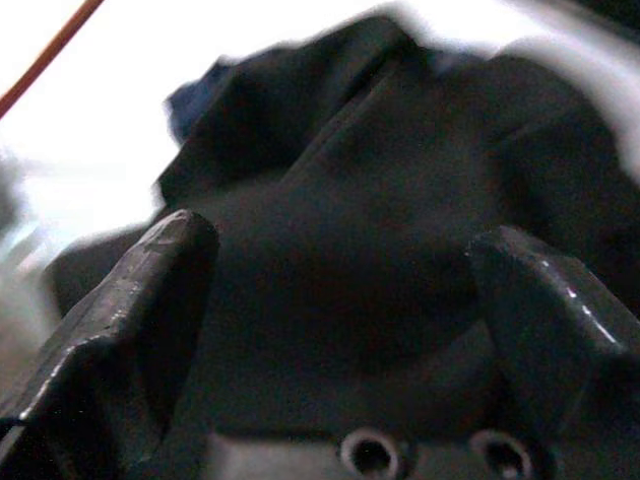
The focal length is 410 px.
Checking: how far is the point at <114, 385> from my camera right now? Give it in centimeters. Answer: Its depth is about 6 cm.
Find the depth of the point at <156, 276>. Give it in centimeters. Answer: It's 7 cm away.
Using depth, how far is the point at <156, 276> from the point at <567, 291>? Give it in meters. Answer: I get 0.07 m.
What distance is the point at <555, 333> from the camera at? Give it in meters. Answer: About 0.07 m.
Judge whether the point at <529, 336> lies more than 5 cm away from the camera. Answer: yes
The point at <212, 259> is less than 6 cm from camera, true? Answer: no
